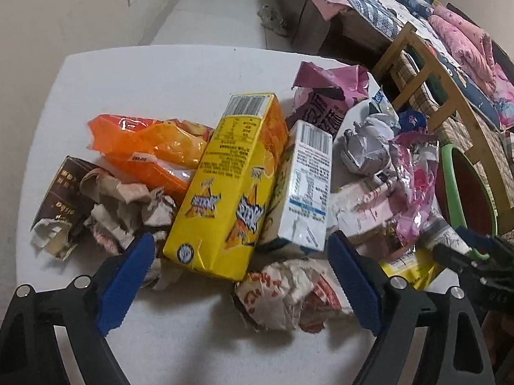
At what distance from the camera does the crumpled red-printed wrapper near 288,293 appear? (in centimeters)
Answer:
I'd estimate 13.0 centimeters.
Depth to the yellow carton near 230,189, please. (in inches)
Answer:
It's roughly 5.5 inches from the lens.
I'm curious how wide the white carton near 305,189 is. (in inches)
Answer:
I'd estimate 1.7 inches.
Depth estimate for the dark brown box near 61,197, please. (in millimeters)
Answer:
The depth is 150 millimeters.
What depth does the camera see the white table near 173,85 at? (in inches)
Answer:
Roughly 10.2 inches.
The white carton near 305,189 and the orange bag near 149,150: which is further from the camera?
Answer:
The farther one is the white carton.
